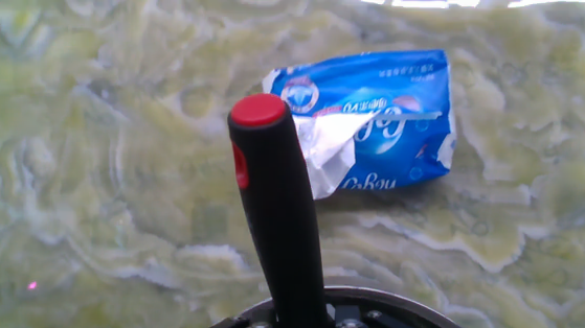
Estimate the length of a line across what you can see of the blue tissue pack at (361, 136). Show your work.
True size ≈ 10.7 cm
Edge pixels: (354, 56), (367, 189)
Size in pixels = √((367 - 354)² + (189 - 56)²) = 134 px
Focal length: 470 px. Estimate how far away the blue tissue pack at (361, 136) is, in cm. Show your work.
Distance from the camera = focal length × true size / size in pixels = 470 × 10.7 / 134 = 37.5 cm
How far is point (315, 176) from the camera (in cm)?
35.9
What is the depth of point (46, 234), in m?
0.41
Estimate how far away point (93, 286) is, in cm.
41.4
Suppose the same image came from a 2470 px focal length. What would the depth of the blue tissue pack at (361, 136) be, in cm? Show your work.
Distance from the camera = focal length × true size / size in pixels = 2470 × 10.7 / 134 = 197.2 cm
